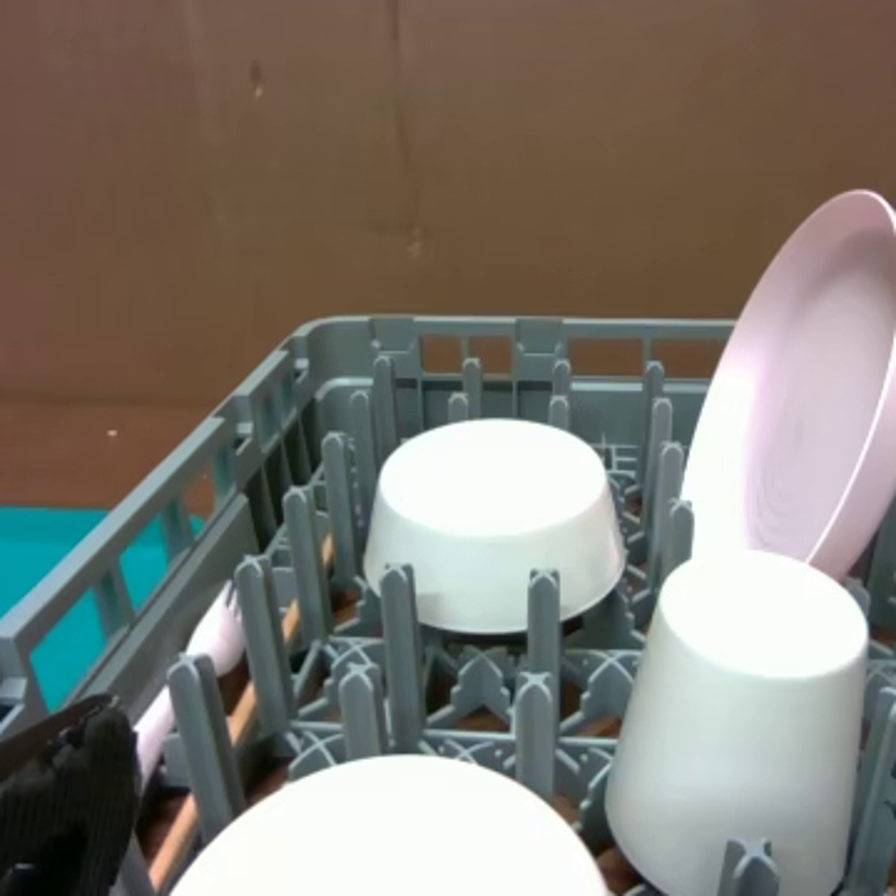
Hey, how wide's the white bowl at (494, 499)? Spell it out. -> one hundred two millimetres
Depth of the white bowl at (494, 499) from the viewer? Spell it out. -> three hundred twenty-five millimetres
Estimate the distance that separates the white bowl at (494, 499) and the pale-pink plate at (815, 406). Spell it out. -> one hundred forty-two millimetres
How far is the pale-pink plate at (815, 406) from me, looking through this camera? Spell it out. -> three hundred forty-three millimetres
